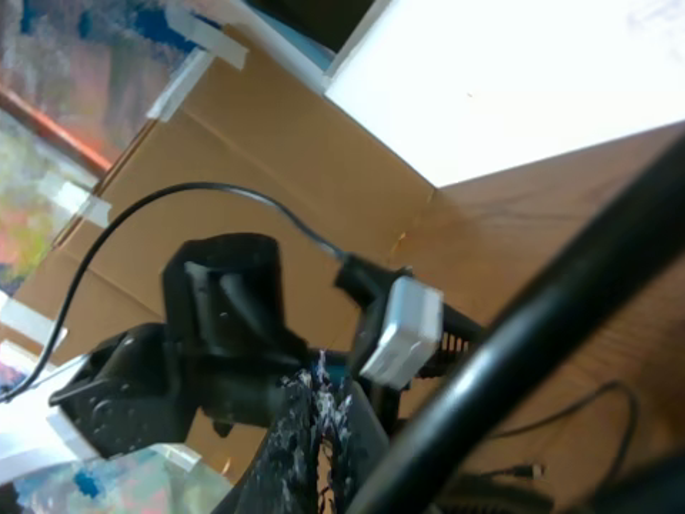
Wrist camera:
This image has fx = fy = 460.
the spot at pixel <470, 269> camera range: 30.0in
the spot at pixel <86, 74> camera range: 35.8in
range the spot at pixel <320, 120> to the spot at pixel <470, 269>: 19.8in
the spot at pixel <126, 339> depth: 12.0in
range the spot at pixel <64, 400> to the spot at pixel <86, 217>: 29.2in
